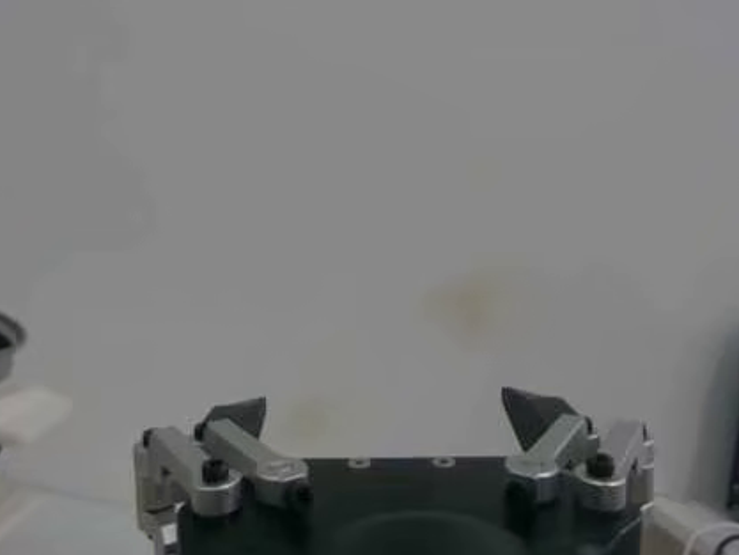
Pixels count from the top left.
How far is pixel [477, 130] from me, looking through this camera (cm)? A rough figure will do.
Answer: Estimated at 71 cm.
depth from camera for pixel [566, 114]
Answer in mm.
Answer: The depth is 724 mm.
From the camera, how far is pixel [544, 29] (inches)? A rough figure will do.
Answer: Around 28 in.
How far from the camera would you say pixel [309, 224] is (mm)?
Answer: About 693 mm from the camera.
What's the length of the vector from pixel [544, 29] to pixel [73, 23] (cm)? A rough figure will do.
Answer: 57 cm
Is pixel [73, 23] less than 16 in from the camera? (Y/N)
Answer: N
